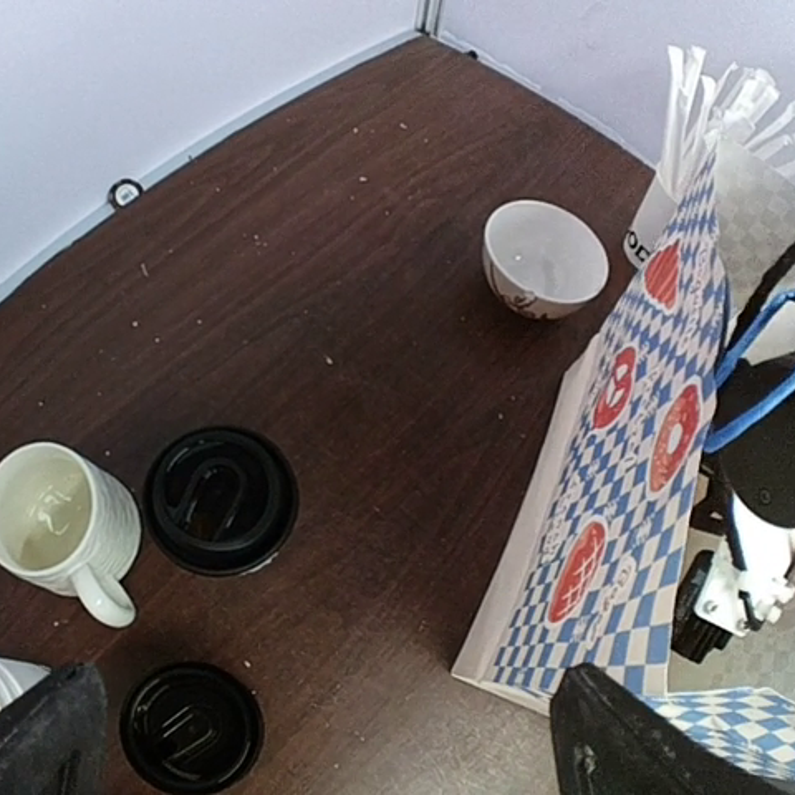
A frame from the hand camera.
Operator: From the camera's angle, does the mug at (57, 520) head right if it's pushed away from the black lid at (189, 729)?
Robot: no
Operator: To make the black lid's bounding box enclose the mug as well, do you extend it on the left or right side?
Robot: left
